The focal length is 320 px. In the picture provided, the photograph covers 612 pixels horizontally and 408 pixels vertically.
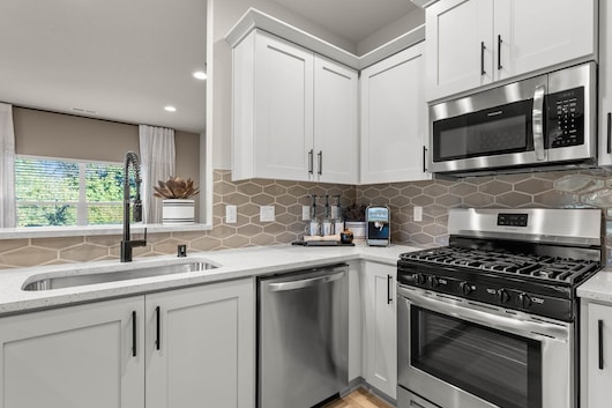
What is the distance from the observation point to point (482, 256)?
1.68 meters

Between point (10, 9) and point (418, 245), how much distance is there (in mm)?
3718

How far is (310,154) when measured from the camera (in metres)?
2.29

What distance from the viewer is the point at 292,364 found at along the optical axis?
1.71 metres

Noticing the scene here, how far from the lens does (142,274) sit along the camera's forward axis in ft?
5.96

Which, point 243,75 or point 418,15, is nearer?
point 243,75

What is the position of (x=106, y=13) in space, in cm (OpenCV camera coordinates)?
(-161, -155, 278)

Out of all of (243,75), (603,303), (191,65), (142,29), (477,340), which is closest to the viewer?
(603,303)

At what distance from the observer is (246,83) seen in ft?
6.89

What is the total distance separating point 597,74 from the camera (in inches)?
52.7

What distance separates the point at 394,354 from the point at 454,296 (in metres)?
0.61

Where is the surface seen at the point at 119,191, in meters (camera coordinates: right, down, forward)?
(-3.52, -0.23, 6.37)

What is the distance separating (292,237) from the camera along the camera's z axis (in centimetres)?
258

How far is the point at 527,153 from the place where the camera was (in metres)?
1.52

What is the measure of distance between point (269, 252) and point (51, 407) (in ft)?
4.09

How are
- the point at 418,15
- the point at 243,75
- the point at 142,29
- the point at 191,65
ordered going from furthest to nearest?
the point at 191,65 → the point at 142,29 → the point at 418,15 → the point at 243,75

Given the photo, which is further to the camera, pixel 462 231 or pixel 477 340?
pixel 462 231

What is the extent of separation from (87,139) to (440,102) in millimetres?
6365

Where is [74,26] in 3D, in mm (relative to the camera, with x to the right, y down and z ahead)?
(-2016, -1553, 3008)

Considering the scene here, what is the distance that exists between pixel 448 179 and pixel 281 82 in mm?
1275

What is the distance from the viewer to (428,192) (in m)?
2.40

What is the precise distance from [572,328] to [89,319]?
176 cm

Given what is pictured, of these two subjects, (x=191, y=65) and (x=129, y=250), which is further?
(x=191, y=65)
